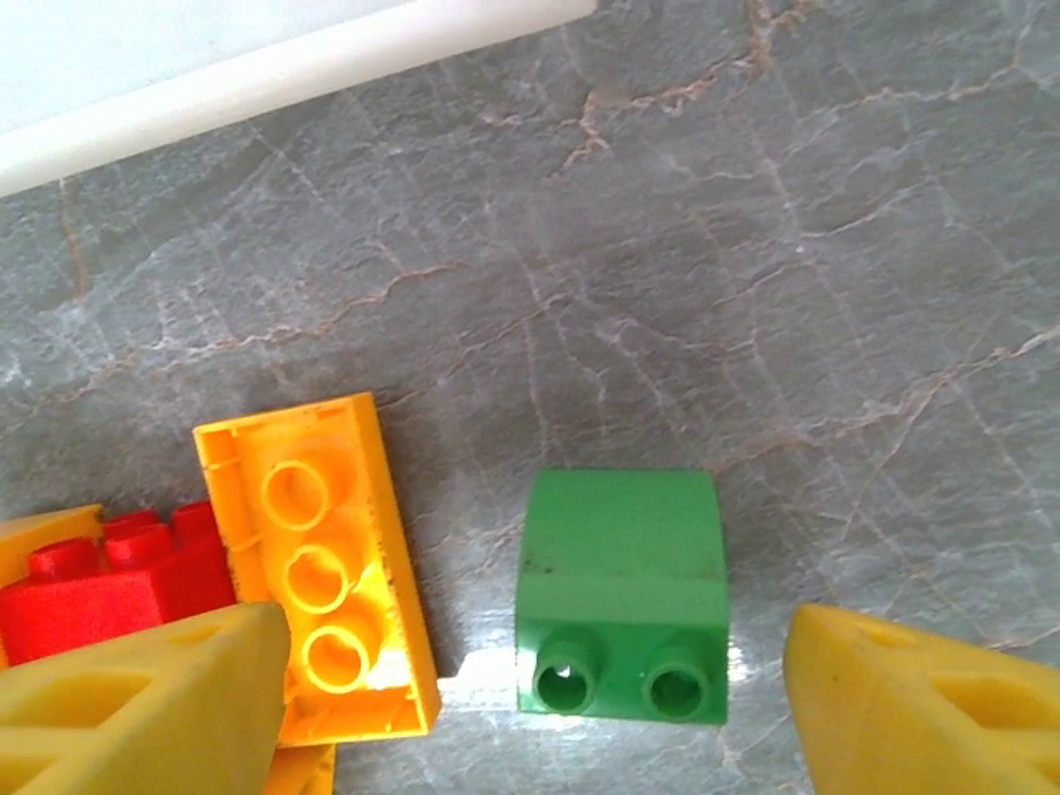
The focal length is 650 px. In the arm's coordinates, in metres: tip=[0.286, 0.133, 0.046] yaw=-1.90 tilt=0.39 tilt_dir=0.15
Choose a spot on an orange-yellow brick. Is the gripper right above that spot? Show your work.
Orange-yellow brick: at (300, 484)
Where the gripper would land: (539, 635)
Error right in the picture ≈ -0.048 m
Error up in the picture ≈ 0.015 m
Picture right, in the arm's axes = (cos(yaw), sin(yaw)) = (cos(-1.90), sin(-1.90)) = (-0.323, -0.946)
Picture up, in the arm's axes = (-sin(yaw), cos(yaw)) = (0.946, -0.323)
Move = error right * picture right + error up * picture up = -0.048 * (-0.323, -0.946) + 0.015 * (0.946, -0.323) = (0.030, 0.041) m
New position = tip + move = (0.286, 0.133) + (0.030, 0.041) = (0.316, 0.174) m
Distance to move = sqrt(0.030^2 + 0.041^2) = 0.051 m
Lined up (within 0.02 m)? 0.051 >= 0.02, so no
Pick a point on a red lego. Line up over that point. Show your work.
Red lego: at (86, 595)
Where the gripper would land: (539, 635)
Error right in the picture ≈ -0.074 m
Error up in the picture ≈ 0.002 m
Picture right, in the arm's axes = (cos(yaw), sin(yaw)) = (cos(-1.90), sin(-1.90)) = (-0.323, -0.946)
Picture up, in the arm's axes = (-sin(yaw), cos(yaw)) = (0.946, -0.323)
Move = error right * picture right + error up * picture up = -0.074 * (-0.323, -0.946) + 0.002 * (0.946, -0.323) = (0.026, 0.069) m
New position = tip + move = (0.286, 0.133) + (0.026, 0.069) = (0.312, 0.202) m
Distance to move = sqrt(0.026^2 + 0.069^2) = 0.074 m
Already lined up (within 0.02 m)? 0.074 >= 0.02, so no
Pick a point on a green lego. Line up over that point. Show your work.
Green lego: at (623, 592)
Where the gripper would land: (539, 635)
Error right in the picture ≈ 0.011 m
Error up in the picture ≈ 0.007 m
Picture right, in the arm's axes = (cos(yaw), sin(yaw)) = (cos(-1.90), sin(-1.90)) = (-0.323, -0.946)
Picture up, in the arm's axes = (-sin(yaw), cos(yaw)) = (0.946, -0.323)
Move = error right * picture right + error up * picture up = 0.011 * (-0.323, -0.946) + 0.007 * (0.946, -0.323) = (0.003, -0.013) m
New position = tip + move = (0.286, 0.133) + (0.003, -0.013) = (0.289, 0.120) m
Distance to move = sqrt(0.003^2 + (-0.013)^2) = 0.013 m
Already lined up (within 0.02 m)? 0.013 < 0.02, so yes
